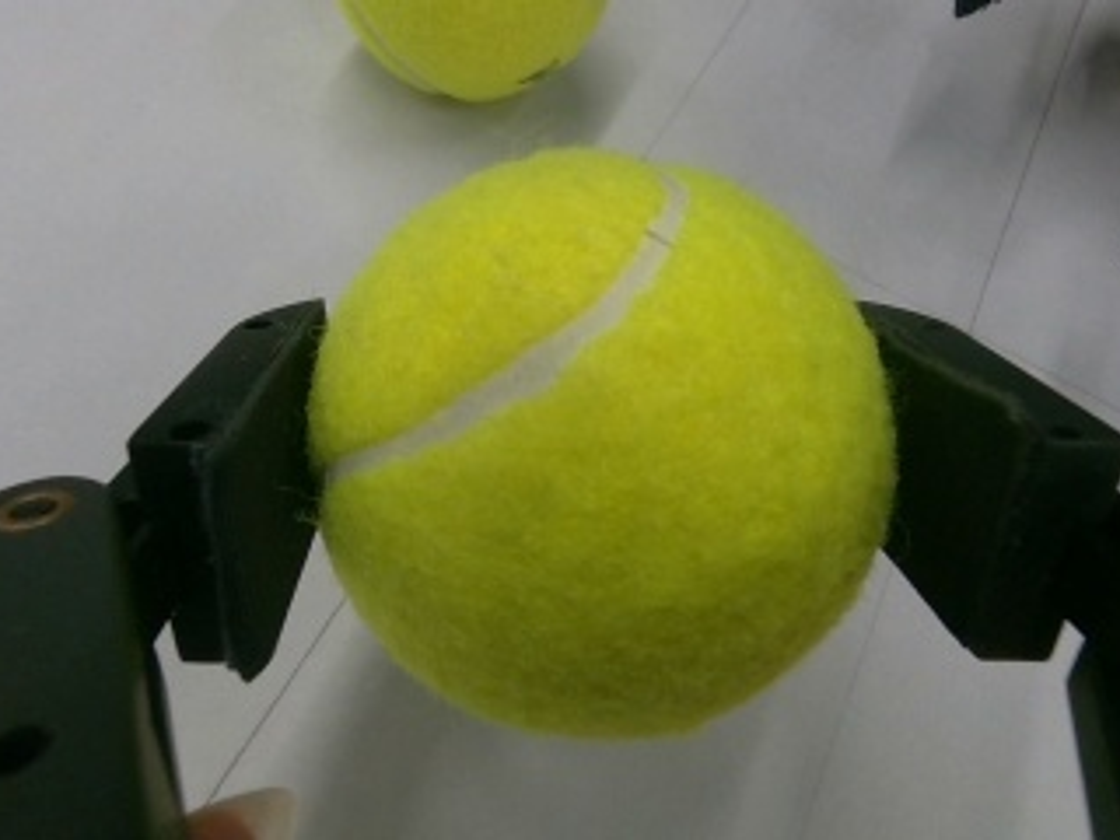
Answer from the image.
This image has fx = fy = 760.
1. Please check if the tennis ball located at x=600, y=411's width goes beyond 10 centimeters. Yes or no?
No
